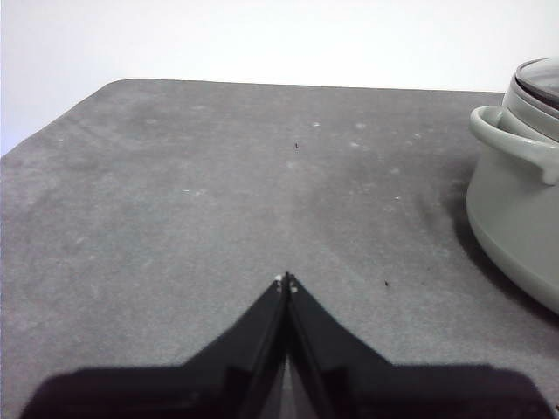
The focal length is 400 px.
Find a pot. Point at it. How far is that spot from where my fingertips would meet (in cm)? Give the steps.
Where the fingertips would meet: pixel (285, 290), depth ≈ 13.3 cm
Pot: pixel (515, 201), depth ≈ 26.6 cm
Forward = object depth - fingertip depth = 26.6 - 13.3 = 13.3 cm
Right of the fingertips ≈ 15.3 cm
Down from the fingertips ≈ -3.3 cm
Total distance = √(forward² + right² + down²) = √(13.3² + 15.3² + (-3.3)²) = 20.5 cm
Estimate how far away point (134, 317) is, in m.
0.270
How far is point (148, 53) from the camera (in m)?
0.713
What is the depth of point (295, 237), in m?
0.348
